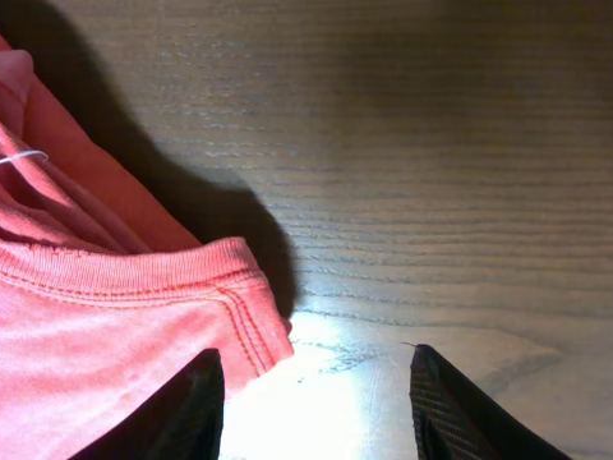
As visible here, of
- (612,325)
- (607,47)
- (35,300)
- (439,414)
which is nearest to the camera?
(439,414)

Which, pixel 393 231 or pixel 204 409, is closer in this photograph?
pixel 204 409

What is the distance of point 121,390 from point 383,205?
4.91 inches

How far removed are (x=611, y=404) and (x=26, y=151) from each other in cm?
26.0

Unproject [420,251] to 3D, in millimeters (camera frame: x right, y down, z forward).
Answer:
(49, 9, 177)

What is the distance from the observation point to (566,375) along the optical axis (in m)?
0.187

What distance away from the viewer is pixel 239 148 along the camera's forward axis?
17.0cm

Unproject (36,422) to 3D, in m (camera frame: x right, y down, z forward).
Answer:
(-0.104, 0.074, 0.161)

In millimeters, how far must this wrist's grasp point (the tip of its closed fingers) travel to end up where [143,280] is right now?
72

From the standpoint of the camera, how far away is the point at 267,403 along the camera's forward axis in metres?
0.193

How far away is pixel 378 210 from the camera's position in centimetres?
17.4

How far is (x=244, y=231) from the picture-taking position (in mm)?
177

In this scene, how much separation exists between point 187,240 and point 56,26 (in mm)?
98

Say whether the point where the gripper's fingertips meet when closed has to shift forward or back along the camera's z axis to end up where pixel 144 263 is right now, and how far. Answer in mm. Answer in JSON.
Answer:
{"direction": "forward", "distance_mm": 40}

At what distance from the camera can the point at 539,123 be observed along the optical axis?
0.165 m

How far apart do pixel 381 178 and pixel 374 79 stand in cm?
3.9

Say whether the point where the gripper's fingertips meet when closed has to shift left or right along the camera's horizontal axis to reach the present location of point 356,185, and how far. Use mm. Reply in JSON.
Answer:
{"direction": "right", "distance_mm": 19}

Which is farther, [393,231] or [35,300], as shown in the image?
[393,231]

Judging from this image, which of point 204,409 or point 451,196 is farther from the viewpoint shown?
point 451,196

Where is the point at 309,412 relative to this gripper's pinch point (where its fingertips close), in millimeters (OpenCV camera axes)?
(0, 51, 98)

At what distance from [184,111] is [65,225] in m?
0.063

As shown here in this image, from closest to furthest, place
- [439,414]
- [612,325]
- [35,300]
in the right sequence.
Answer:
[439,414] → [35,300] → [612,325]

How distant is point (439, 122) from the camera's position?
166mm

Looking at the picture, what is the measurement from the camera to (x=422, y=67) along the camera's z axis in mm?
162

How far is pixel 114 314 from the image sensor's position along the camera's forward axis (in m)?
0.140

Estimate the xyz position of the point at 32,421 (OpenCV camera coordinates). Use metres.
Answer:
(-0.106, 0.074, 0.161)

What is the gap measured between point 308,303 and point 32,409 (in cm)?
11.3
